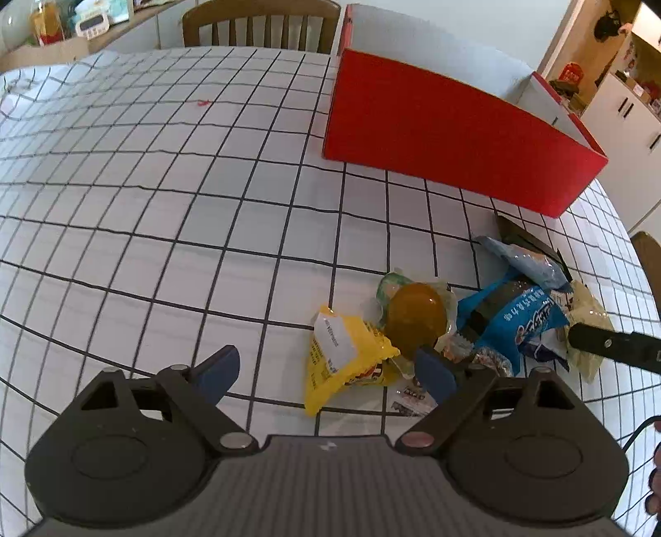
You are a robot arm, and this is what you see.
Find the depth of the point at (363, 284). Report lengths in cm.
20.7 cm
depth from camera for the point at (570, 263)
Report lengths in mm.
259 mm
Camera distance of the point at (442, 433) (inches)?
2.4 in
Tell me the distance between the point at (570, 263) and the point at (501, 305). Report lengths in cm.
17.8 cm
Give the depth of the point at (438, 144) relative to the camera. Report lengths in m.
0.231 m
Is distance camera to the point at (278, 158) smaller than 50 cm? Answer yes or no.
yes
